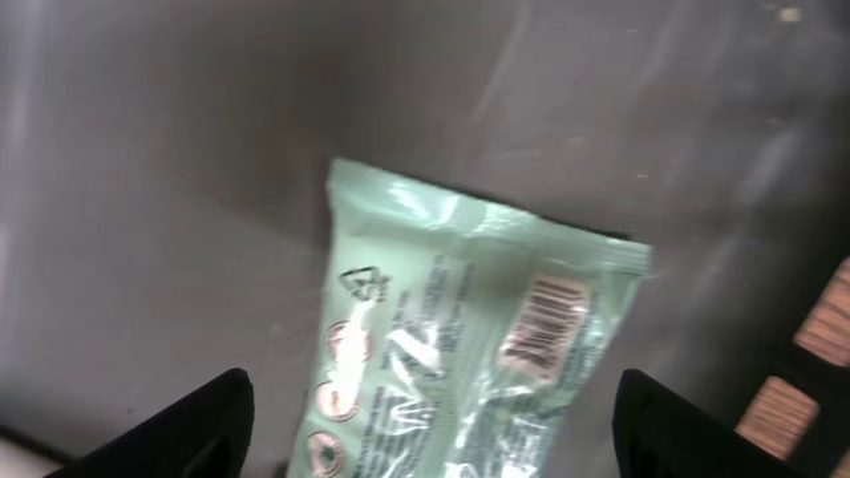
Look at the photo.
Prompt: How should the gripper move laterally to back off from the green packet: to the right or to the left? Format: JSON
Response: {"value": "left"}

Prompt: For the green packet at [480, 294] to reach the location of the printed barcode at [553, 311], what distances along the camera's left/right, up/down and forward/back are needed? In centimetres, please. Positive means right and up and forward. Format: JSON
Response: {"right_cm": 2.1, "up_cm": -0.5, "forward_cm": -0.2}

